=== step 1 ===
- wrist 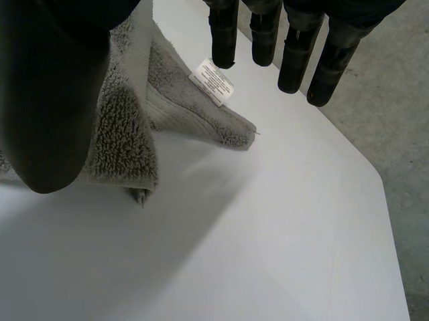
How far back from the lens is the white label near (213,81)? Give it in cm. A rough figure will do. The depth of the white label near (213,81) is 29cm.
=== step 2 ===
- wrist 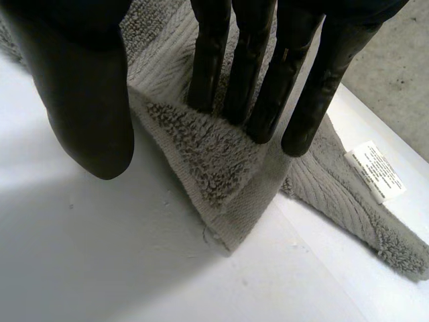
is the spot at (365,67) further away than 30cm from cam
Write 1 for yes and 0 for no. 1
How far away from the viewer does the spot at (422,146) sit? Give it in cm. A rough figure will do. From the lens, the spot at (422,146) is about 54cm away.
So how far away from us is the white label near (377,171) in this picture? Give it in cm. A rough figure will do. From the viewpoint of this photo, the white label near (377,171) is 21cm away.
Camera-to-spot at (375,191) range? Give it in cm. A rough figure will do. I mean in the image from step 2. In camera coordinates, the spot at (375,191) has a depth of 21cm.
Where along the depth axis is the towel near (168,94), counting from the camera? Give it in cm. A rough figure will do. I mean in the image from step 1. Measured from the camera, the towel near (168,94) is 25cm away.
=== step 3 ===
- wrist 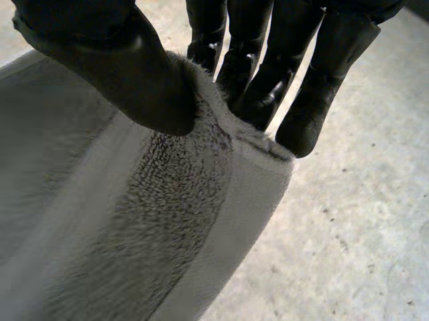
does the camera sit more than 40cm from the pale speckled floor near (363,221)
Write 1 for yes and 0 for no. 1
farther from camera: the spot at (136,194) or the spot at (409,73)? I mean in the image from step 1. Of the pair the spot at (136,194) and the spot at (409,73), the one farther out is the spot at (409,73).
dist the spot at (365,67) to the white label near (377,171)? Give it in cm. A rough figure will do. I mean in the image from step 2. The straight-line distance between the spot at (365,67) and the white label near (377,171) is 47cm.
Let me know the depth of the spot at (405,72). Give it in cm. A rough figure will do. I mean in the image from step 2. The spot at (405,72) sits 54cm from the camera.
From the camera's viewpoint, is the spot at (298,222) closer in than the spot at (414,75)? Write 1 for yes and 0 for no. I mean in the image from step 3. 1
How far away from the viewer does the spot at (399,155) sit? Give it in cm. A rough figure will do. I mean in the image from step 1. The camera sees the spot at (399,155) at a depth of 62cm.
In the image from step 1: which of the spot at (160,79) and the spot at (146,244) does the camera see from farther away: Comparing how far the spot at (160,79) and the spot at (146,244) are from the camera, the farther is the spot at (160,79).
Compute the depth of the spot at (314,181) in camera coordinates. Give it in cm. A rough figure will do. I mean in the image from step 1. In camera coordinates, the spot at (314,181) has a depth of 35cm.
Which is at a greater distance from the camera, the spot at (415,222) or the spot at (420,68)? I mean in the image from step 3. Seen from the camera, of the spot at (415,222) and the spot at (420,68) the further one is the spot at (420,68).
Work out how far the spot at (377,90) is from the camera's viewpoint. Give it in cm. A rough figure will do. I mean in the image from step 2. Looking through the camera, the spot at (377,90) is about 57cm away.
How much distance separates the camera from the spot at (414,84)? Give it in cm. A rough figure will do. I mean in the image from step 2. In camera coordinates, the spot at (414,84) has a depth of 53cm.
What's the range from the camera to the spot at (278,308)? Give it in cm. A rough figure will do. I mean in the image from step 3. Looking through the camera, the spot at (278,308) is about 51cm away.
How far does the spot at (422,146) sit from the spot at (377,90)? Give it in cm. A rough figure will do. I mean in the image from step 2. The estimated distance from the spot at (422,146) to the spot at (377,90) is 15cm.
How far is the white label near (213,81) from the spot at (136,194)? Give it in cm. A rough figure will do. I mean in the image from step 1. The white label near (213,81) and the spot at (136,194) sit about 17cm from each other.
